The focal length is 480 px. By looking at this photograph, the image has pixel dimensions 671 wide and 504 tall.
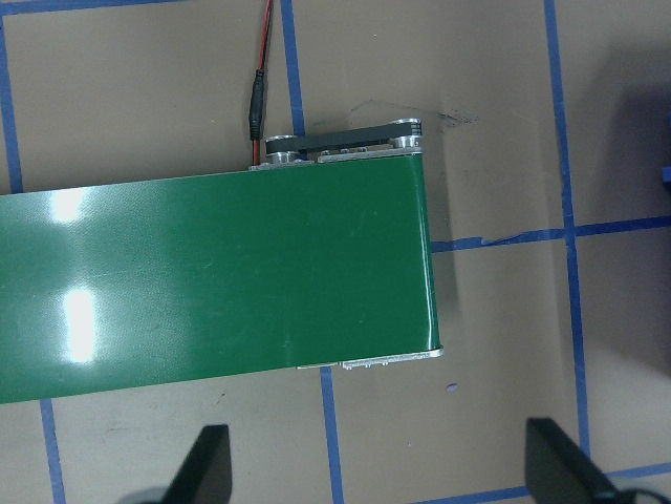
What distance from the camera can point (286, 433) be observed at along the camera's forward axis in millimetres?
433

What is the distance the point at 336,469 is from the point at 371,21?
399mm

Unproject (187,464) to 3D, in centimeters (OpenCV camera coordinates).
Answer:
(-3.8, 5.3, 12.0)

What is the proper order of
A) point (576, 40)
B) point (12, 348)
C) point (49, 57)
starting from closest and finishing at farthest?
point (12, 348) < point (49, 57) < point (576, 40)

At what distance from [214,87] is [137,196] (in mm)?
125

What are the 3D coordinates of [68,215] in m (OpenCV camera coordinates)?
(-0.196, -0.024, 0.347)

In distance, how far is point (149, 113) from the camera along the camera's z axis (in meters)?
0.411

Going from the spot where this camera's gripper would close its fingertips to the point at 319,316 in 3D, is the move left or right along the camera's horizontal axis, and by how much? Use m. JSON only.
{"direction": "left", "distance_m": 0.028}

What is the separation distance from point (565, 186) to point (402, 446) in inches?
11.03

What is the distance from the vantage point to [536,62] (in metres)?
0.434

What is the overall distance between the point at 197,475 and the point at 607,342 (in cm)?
44.1

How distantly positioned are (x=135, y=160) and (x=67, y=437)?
247 millimetres

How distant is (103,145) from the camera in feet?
1.345

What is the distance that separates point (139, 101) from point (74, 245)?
0.139 metres

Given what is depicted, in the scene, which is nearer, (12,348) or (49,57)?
(12,348)

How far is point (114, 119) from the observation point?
41.0cm

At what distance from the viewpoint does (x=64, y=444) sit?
16.50 inches

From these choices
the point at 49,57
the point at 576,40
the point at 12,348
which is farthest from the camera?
the point at 576,40

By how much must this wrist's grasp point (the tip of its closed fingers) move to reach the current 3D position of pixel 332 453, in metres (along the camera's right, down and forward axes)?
(-0.019, 0.124, 0.277)

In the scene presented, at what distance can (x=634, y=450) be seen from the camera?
45.9 cm

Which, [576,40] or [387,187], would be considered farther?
[576,40]

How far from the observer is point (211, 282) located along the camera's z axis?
35.5 cm

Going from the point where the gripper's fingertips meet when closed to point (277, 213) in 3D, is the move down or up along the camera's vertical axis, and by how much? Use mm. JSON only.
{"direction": "up", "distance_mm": 86}

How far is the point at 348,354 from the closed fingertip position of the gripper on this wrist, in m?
0.204

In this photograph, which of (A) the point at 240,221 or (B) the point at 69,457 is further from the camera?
(B) the point at 69,457

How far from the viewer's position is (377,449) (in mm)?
440

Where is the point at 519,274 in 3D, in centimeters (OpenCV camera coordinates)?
(16.2, 2.3, 44.2)
